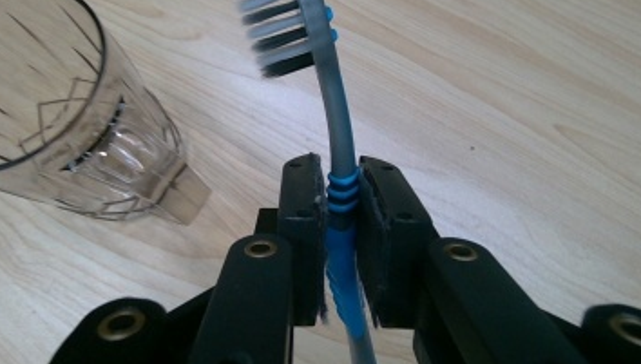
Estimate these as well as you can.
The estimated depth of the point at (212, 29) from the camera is 25.5 centimeters.
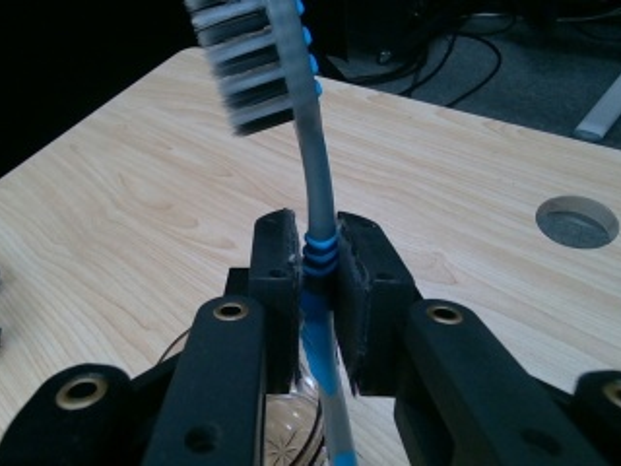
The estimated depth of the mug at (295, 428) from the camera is 24.8 centimeters.
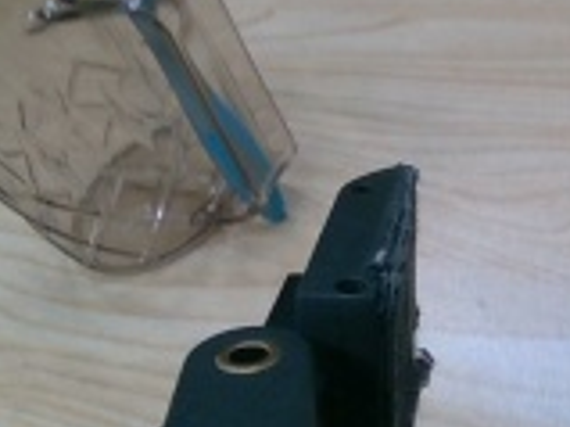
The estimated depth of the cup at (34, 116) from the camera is 21.0 centimeters.
